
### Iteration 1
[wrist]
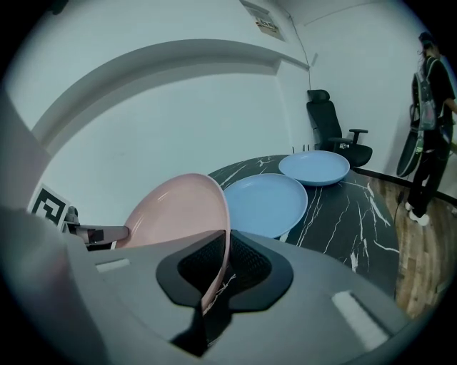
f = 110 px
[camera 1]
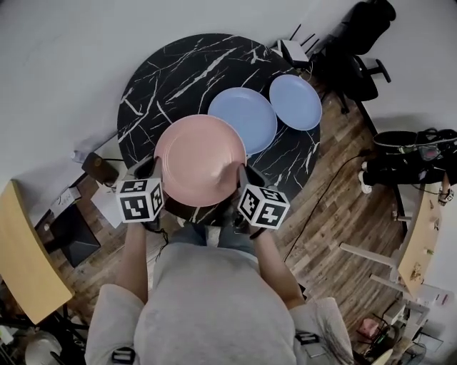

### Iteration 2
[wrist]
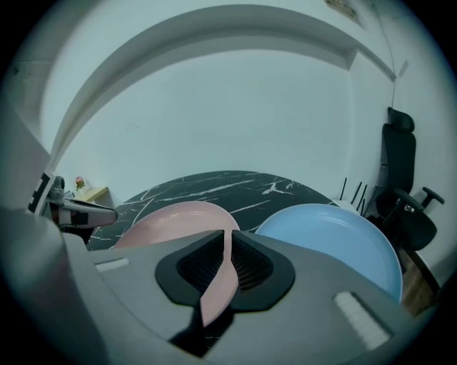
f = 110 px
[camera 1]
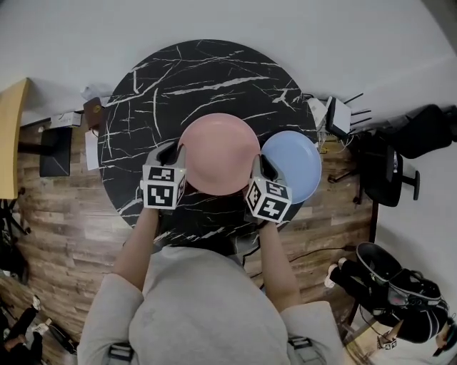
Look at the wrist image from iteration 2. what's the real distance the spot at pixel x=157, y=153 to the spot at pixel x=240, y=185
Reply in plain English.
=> The spot at pixel x=240, y=185 lies at a distance from the spot at pixel x=157, y=153 of about 48.2cm.
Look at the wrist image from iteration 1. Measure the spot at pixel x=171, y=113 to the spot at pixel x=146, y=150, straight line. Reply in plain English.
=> The distance separating the spot at pixel x=171, y=113 and the spot at pixel x=146, y=150 is roughly 23.7cm.

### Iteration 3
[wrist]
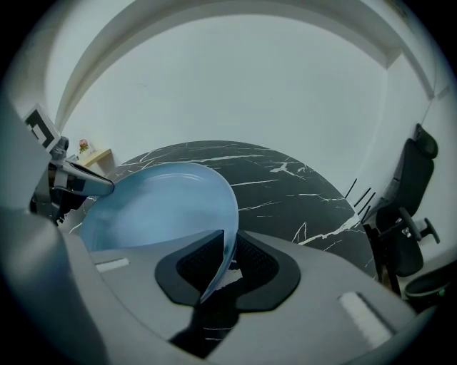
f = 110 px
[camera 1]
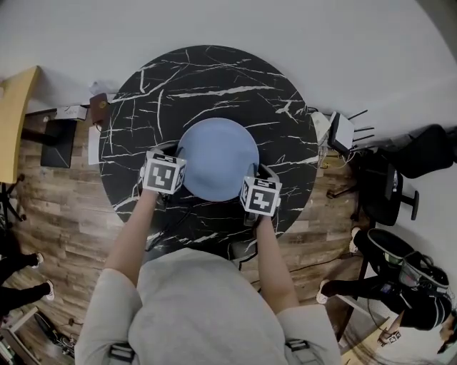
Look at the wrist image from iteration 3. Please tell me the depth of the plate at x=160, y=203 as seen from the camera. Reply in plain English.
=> Relative to the camera, the plate at x=160, y=203 sits at a depth of 15.7cm.
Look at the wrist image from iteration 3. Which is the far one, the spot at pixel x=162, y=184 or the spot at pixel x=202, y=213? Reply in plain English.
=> For the spot at pixel x=162, y=184 versus the spot at pixel x=202, y=213, the deeper object is the spot at pixel x=162, y=184.
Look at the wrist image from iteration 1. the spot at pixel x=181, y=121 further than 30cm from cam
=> yep
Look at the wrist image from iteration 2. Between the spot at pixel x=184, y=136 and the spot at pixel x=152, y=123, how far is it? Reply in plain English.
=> distance from the spot at pixel x=152, y=123 to the spot at pixel x=184, y=136 is roughly 20.3cm
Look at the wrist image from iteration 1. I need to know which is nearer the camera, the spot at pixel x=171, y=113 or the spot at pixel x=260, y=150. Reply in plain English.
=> Comparing how far the spot at pixel x=171, y=113 and the spot at pixel x=260, y=150 are from the camera, the nearer is the spot at pixel x=171, y=113.
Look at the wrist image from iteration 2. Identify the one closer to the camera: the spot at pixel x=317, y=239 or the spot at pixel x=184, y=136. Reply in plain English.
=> Of the two, the spot at pixel x=317, y=239 and the spot at pixel x=184, y=136, the one nearest the camera is the spot at pixel x=317, y=239.
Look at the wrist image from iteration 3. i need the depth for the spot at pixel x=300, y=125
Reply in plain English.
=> In camera coordinates, the spot at pixel x=300, y=125 has a depth of 39.0cm.
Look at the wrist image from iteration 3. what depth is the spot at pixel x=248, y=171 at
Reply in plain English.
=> The image puts the spot at pixel x=248, y=171 at a depth of 27.4cm.
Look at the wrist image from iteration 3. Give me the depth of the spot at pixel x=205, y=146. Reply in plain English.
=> Measured from the camera, the spot at pixel x=205, y=146 is 43.0cm away.
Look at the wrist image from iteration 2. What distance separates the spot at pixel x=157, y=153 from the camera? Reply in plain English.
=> Judging by eye, the spot at pixel x=157, y=153 is 51.8cm from the camera.
